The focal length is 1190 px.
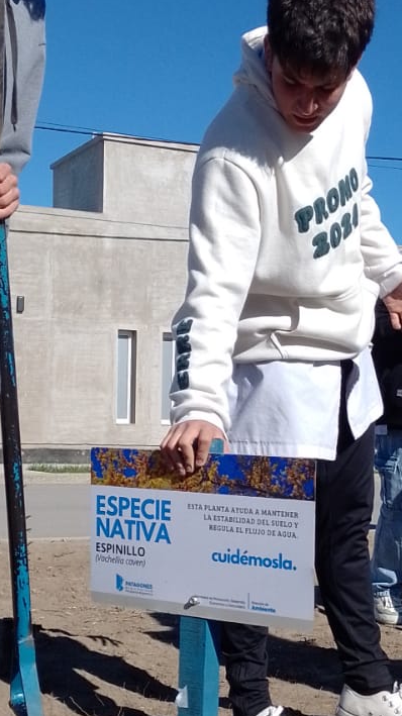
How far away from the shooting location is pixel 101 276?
26.1 m

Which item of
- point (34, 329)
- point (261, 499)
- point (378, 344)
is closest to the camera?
point (261, 499)

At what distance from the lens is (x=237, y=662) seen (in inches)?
131

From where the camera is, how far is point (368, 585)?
3.62m

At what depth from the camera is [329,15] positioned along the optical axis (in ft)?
9.67

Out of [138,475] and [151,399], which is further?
[151,399]

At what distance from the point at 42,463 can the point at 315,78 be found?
20566 mm

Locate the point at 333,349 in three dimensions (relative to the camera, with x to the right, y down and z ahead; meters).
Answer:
(0.38, -0.02, 3.39)

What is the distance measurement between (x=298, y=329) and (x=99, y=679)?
1.78 metres

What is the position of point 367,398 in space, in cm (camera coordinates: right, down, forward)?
(49, 12, 353)

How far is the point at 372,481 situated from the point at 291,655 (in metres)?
1.56

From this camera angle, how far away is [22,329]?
25.3 m

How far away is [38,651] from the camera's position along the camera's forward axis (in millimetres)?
4730

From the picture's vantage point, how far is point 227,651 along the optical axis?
11.0 ft

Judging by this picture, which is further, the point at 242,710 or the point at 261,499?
the point at 242,710

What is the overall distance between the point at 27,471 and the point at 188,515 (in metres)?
16.9

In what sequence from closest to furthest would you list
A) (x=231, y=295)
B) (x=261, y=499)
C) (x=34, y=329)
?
1. (x=261, y=499)
2. (x=231, y=295)
3. (x=34, y=329)

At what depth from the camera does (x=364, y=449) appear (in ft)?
11.7

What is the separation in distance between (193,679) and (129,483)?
47 centimetres

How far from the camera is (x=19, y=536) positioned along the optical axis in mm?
3131

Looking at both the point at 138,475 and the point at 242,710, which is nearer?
the point at 138,475

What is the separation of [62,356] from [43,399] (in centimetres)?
105

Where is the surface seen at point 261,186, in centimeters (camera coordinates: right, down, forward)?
(16, -46, 318)
